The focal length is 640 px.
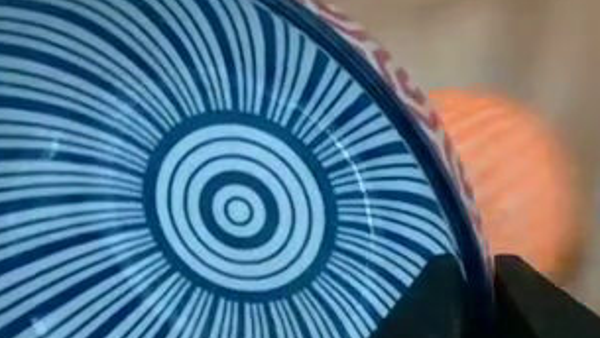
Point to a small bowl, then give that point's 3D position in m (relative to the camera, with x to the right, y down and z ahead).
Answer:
[120,189], at (-0.040, 0.005, 0.155)

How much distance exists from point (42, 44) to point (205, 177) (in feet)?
0.135

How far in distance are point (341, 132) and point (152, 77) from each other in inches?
1.60

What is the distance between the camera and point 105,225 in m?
0.158

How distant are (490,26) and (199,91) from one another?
0.294m

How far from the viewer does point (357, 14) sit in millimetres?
407

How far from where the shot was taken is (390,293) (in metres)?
0.133

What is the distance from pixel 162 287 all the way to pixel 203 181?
0.099 ft

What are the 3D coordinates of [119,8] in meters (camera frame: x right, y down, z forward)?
(-0.033, -0.030, 0.128)

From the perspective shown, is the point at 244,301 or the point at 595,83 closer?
the point at 244,301

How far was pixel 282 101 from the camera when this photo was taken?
0.129 meters

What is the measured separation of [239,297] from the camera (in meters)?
0.153

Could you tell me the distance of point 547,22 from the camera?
0.374 meters

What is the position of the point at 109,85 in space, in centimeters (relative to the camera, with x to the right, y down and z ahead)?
(-3.8, -1.7, 14.1)

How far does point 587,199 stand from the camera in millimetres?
362

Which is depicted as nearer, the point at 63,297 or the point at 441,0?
the point at 63,297

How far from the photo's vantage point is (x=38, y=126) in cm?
14.9
